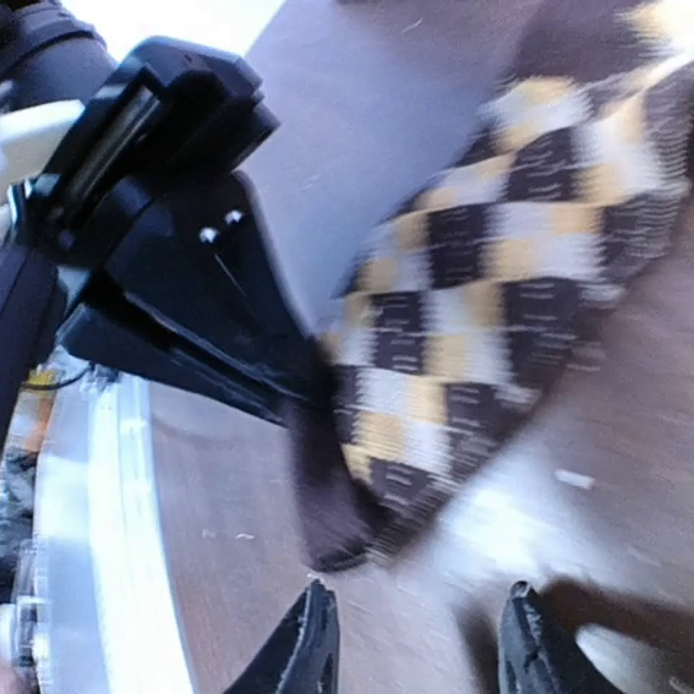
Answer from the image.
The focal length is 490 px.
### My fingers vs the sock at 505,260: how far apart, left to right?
0.021 meters right

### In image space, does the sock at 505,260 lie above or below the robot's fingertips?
above

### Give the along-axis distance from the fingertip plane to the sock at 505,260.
0.051 meters

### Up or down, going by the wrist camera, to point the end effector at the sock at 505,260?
up

